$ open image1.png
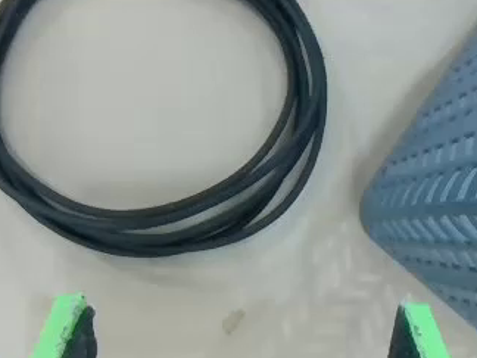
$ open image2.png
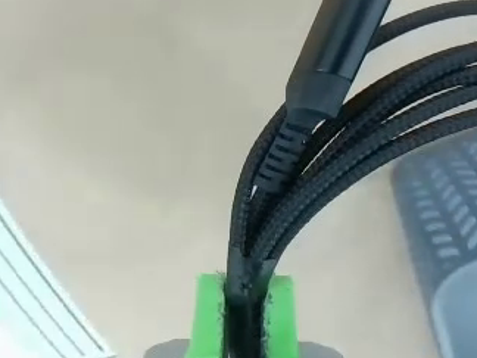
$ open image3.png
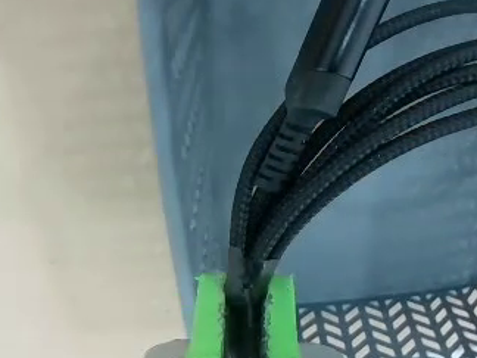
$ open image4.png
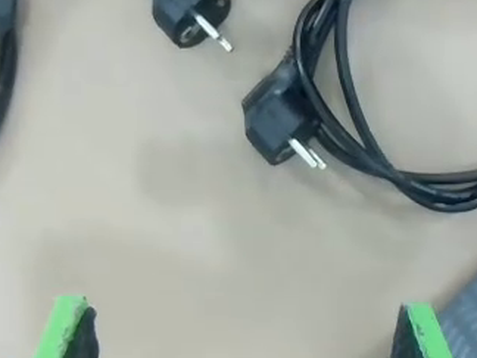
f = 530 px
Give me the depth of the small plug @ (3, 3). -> about 0.265 metres
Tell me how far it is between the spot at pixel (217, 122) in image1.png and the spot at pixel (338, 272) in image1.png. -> about 0.094 metres
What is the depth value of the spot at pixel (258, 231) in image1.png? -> about 0.246 metres
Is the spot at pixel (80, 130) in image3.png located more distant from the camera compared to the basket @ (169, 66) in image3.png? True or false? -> true
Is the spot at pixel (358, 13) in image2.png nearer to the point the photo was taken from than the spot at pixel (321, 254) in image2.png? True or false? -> true
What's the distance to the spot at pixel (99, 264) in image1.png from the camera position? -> about 0.241 metres
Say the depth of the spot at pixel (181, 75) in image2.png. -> about 0.321 metres
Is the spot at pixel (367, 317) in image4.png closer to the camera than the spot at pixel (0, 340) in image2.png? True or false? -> true
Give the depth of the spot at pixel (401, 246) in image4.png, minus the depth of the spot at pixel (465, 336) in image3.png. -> -0.046 metres
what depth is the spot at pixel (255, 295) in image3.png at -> about 0.134 metres
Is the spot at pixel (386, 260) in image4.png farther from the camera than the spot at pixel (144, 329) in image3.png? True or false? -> false
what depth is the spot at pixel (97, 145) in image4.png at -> about 0.302 metres
